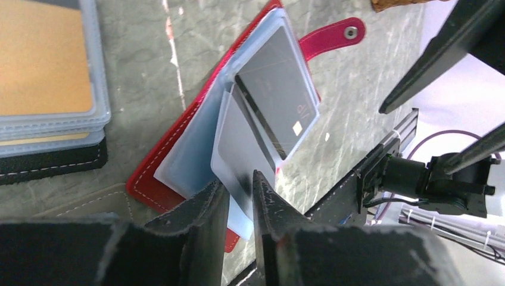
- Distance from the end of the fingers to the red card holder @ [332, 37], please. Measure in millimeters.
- approx. 128mm
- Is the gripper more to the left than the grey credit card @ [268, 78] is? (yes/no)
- yes
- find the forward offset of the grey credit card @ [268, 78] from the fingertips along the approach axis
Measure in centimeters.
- approx. 6.2cm
